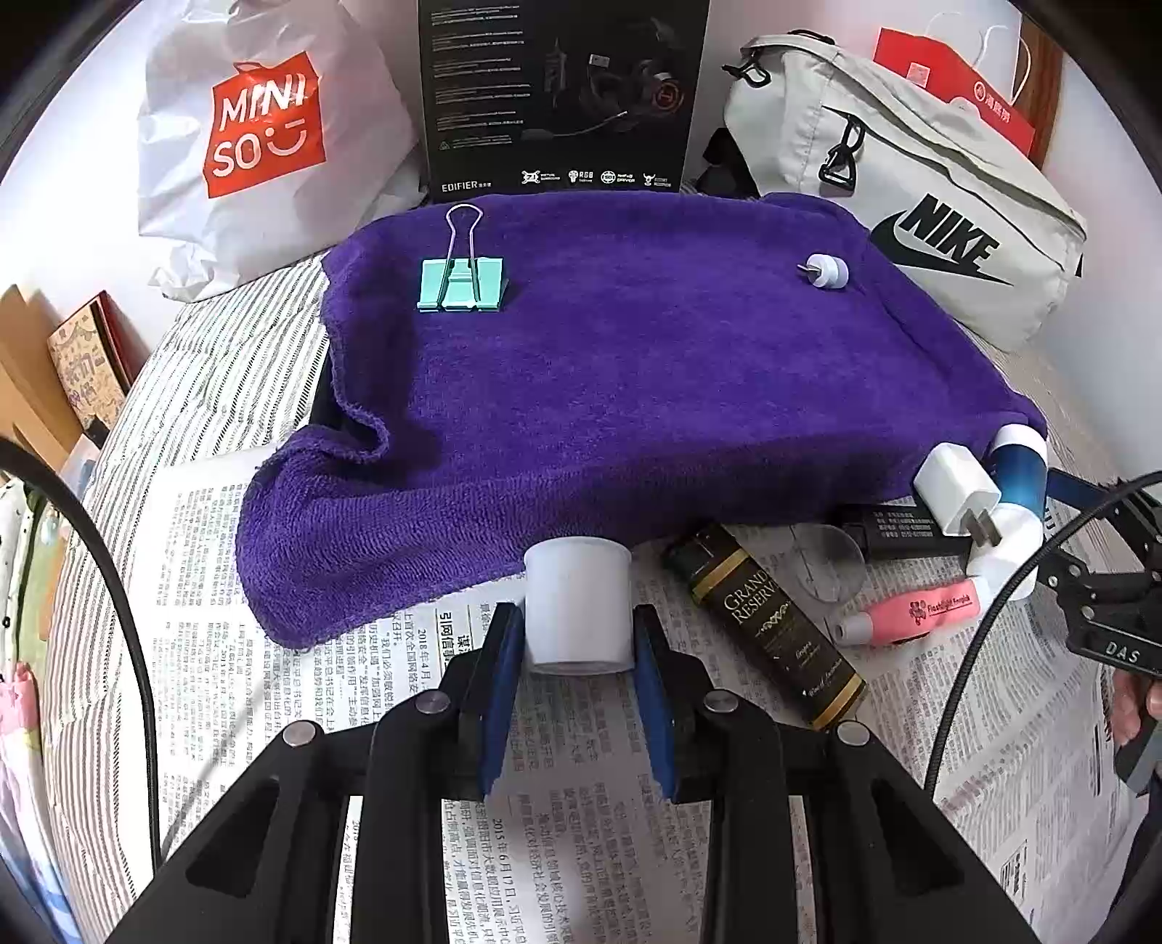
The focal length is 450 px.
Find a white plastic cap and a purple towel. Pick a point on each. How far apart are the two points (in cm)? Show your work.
White plastic cap: at (578, 607), depth ≈ 10.4 cm
Purple towel: at (654, 378), depth ≈ 17.7 cm
Difference in the image plane ≈ 8.3 cm
Depth difference = 17.7 - 10.4 = 7.3 cm
Total distance = sqrt(difference in the image plane^2 + depth difference^2) = sqrt(8.3^2 + 7.3^2) = 11.1 cm
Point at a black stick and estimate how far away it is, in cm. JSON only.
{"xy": [908, 523], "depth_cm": 13.6}
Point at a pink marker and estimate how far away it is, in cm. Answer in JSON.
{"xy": [908, 611], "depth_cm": 11.7}
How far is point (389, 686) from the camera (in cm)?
11.5
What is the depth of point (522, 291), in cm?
20.9
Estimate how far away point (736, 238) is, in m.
0.245
